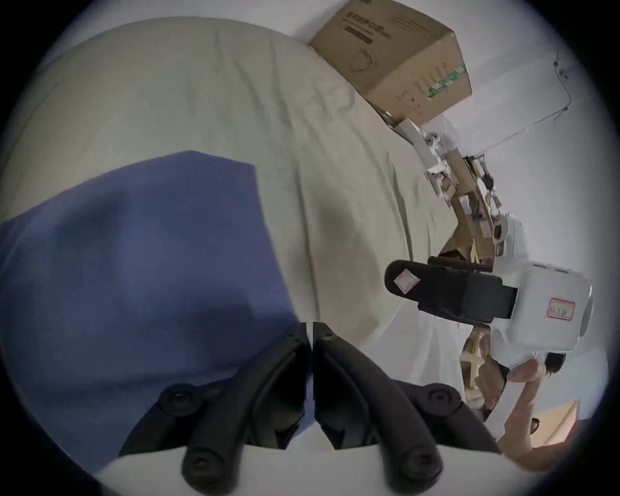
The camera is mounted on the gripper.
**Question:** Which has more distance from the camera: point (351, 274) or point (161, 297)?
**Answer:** point (351, 274)

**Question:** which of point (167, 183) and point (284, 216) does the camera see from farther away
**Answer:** point (284, 216)

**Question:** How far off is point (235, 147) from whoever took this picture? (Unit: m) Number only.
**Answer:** 0.148

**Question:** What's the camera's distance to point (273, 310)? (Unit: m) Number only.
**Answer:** 0.126

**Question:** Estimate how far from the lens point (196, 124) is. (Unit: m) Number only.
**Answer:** 0.130

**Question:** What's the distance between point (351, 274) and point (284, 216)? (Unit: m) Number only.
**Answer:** 0.088

